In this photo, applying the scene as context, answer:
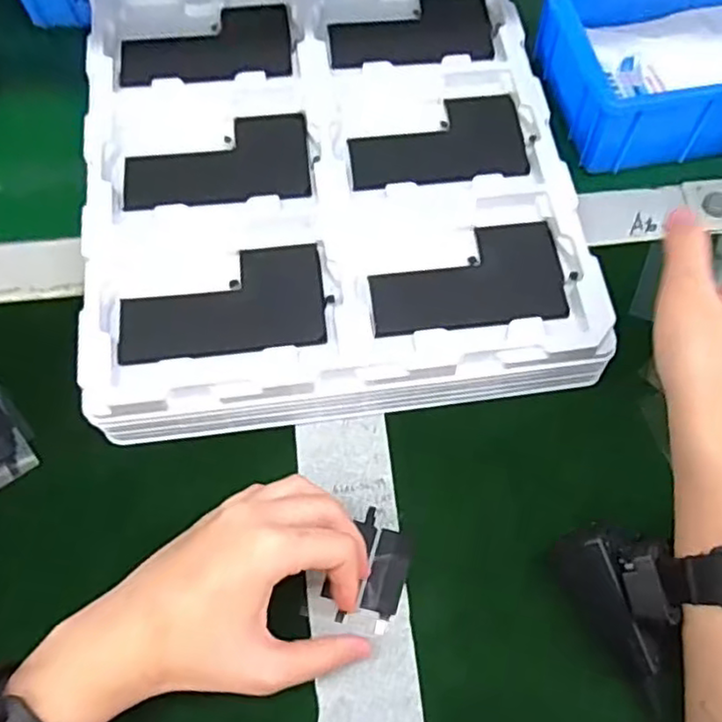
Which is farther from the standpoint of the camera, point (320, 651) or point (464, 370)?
point (464, 370)

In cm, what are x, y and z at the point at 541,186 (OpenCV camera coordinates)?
(10.7, -10.0, 39.8)

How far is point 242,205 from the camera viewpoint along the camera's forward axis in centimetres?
39.9

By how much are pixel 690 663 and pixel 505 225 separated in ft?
0.825

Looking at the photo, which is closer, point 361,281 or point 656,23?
point 361,281

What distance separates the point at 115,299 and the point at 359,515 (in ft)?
0.567

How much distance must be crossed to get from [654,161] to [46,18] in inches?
16.96

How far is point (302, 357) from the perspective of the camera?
1.145 feet

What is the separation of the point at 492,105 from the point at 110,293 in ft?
0.848

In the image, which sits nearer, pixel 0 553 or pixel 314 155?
pixel 0 553

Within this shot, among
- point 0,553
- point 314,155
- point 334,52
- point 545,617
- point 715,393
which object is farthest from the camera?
point 334,52

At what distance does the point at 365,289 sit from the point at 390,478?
0.103 metres

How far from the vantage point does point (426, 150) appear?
42.0 centimetres

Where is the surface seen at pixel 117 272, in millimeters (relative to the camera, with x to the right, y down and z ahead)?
(-129, -45, 373)

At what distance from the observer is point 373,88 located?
44.2cm

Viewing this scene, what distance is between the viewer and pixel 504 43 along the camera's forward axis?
0.455 metres

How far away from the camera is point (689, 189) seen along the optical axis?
442mm

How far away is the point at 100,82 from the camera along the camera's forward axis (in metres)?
0.441

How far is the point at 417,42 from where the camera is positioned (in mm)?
464

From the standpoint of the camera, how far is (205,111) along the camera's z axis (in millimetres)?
433

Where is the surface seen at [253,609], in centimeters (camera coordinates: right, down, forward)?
(-4.5, 10.4, 26.9)

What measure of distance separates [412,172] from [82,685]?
0.318 metres

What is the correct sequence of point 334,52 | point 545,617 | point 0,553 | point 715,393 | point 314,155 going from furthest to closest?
point 334,52
point 314,155
point 0,553
point 545,617
point 715,393
